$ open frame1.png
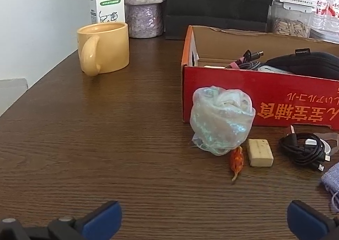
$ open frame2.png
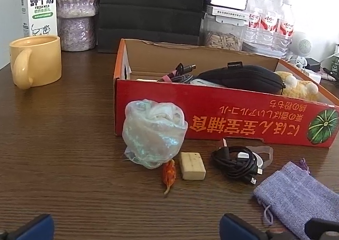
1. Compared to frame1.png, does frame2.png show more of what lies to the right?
yes
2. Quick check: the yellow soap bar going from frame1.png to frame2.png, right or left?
left
